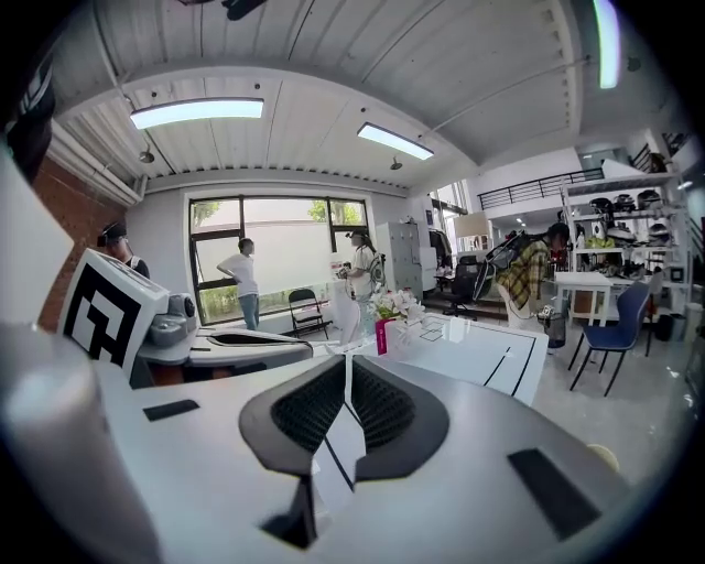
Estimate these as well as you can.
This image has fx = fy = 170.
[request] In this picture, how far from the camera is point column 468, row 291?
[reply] Somewhere near 7.5 ft.
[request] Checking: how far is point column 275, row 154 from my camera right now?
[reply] 6.8 ft.
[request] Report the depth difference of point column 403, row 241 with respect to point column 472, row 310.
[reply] Roughly 2.9 ft.
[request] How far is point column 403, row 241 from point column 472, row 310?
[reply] Close to 6.2 ft.
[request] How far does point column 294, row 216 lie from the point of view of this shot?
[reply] Around 10.1 ft.
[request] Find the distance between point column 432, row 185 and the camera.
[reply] 10.9 ft or so.
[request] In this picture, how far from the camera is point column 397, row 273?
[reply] The camera is 10.9 ft from point column 397, row 273.
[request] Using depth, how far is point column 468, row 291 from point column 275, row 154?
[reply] Close to 12.0 ft.
